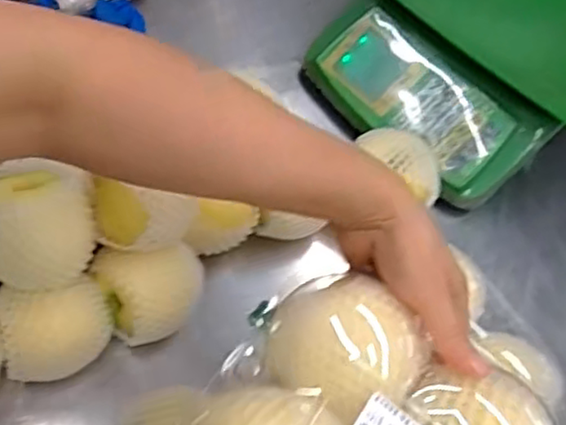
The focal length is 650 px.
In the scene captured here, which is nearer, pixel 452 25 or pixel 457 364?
pixel 457 364

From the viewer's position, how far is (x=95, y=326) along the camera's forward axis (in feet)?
1.636

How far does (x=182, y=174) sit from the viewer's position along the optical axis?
332mm

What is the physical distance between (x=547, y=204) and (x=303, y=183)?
0.430 metres

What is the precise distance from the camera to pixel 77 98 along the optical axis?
29.0 centimetres

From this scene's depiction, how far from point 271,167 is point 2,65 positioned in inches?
5.69

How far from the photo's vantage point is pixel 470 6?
69.7cm

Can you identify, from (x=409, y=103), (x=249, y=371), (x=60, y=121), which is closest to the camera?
(x=60, y=121)

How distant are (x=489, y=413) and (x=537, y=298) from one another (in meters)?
0.308

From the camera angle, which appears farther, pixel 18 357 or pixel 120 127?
pixel 18 357

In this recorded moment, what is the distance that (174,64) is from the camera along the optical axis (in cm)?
31.1

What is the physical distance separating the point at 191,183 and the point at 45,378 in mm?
258

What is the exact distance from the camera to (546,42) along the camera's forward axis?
669 mm

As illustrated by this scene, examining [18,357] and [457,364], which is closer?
[457,364]

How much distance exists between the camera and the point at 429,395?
39.0 cm

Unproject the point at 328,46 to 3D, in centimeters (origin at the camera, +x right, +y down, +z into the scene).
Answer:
(4.4, -17.4, 69.3)

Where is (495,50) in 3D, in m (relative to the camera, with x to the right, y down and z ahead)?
(0.203, -0.159, 0.681)

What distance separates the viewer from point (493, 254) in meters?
0.675

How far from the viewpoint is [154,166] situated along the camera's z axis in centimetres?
32.5

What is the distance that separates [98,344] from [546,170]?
491 mm

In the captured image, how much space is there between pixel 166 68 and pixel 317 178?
0.344 ft

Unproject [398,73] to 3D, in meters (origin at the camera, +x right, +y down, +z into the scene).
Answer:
(0.111, -0.139, 0.673)

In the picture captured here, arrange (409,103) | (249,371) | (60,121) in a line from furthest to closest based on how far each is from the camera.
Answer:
(409,103)
(249,371)
(60,121)
